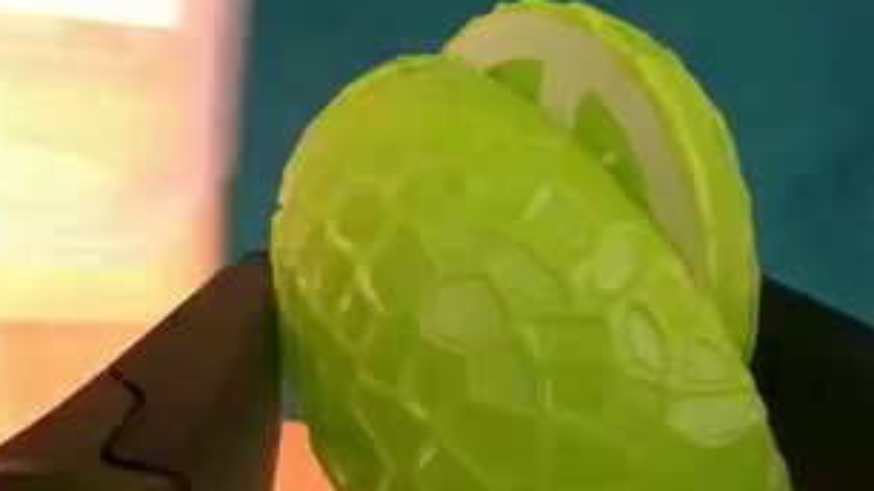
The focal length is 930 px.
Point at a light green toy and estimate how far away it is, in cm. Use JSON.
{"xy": [518, 249], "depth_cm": 7.9}
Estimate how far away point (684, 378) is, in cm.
7.5
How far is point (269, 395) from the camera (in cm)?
9.0
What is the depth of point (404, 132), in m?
0.092
